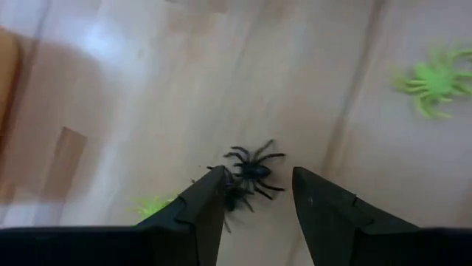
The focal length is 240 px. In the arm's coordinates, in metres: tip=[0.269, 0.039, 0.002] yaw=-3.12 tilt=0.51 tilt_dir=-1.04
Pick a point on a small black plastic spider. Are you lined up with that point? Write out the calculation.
Small black plastic spider: at (254, 169)
Where the gripper would land: (264, 175)
Offset right in the image ≈ -0.006 m
Offset up in the image ≈ 0.003 m
Image right, in the arm's axes = (cos(yaw), sin(yaw)) = (cos(-3.12), sin(-3.12)) = (-1.000, -0.022)
Image up, in the arm's axes = (-sin(yaw), cos(yaw)) = (0.022, -1.000)
Move = offset right × image right + offset up × image up = -0.006 × (-1.000, -0.022) + 0.003 × (0.022, -1.000) = (0.006, -0.003) m
New position = tip + move = (0.269, 0.039) + (0.006, -0.003) = (0.275, 0.036) m
Length of the move = √(0.006² + (-0.003)²) = 0.007 m
Lined up (within 0.02 m)? 0.007 < 0.02, so yes
